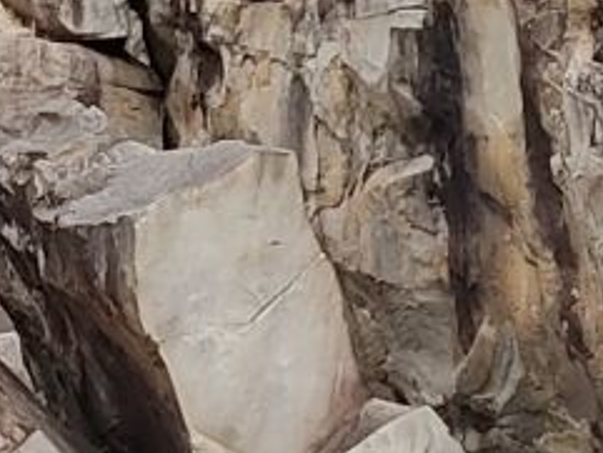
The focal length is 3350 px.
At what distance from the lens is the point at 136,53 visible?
15359 millimetres

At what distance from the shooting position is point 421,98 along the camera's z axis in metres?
11.4

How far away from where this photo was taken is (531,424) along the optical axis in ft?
34.9

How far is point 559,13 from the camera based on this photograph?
10818 millimetres

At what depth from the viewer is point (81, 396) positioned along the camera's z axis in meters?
11.0

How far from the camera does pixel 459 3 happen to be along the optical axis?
11.2 metres

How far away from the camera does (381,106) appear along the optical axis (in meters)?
11.7

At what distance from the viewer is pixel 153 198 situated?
1007 cm
